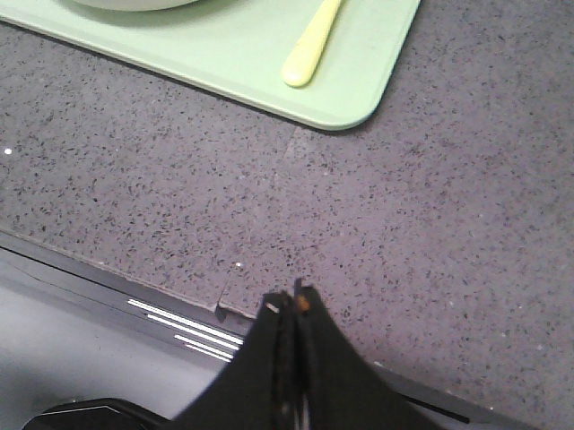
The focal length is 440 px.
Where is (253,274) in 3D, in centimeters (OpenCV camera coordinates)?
(-1.8, 4.2, 26.6)

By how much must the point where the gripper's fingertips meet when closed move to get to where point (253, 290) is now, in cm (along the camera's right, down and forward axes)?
(-2.1, 1.9, 14.5)

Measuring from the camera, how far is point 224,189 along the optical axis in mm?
290

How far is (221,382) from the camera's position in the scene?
0.242 feet

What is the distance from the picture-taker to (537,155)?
0.990ft

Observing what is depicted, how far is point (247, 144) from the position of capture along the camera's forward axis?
0.305 meters

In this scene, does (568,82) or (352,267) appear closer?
(352,267)

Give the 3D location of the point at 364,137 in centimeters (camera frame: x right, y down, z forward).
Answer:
(5.6, -4.7, 30.8)

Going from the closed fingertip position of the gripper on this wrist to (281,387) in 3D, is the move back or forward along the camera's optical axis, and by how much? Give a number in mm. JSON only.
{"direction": "back", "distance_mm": 42}

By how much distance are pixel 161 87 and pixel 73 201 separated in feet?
0.338

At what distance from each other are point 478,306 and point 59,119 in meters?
0.300

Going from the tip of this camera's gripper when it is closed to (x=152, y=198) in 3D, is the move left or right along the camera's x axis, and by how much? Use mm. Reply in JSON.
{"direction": "left", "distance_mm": 88}

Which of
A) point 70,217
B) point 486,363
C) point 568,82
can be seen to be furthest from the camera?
point 568,82

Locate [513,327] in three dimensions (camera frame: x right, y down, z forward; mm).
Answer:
(130, 70, 253)

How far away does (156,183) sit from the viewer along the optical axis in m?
0.292

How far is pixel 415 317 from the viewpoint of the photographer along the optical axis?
0.838 feet

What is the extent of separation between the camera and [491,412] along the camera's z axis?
0.773ft

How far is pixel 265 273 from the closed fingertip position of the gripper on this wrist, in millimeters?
150

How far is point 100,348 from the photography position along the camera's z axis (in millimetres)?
988

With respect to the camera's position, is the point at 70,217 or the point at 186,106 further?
the point at 186,106

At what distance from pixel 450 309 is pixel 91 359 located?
933 mm

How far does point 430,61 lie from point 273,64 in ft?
0.390

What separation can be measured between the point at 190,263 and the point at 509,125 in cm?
23.8

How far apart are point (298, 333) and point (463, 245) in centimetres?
21.0

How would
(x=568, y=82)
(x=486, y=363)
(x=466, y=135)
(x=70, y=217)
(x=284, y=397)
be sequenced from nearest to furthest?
(x=284, y=397)
(x=486, y=363)
(x=70, y=217)
(x=466, y=135)
(x=568, y=82)

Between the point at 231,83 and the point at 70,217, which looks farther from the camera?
the point at 231,83

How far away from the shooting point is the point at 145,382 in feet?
3.151
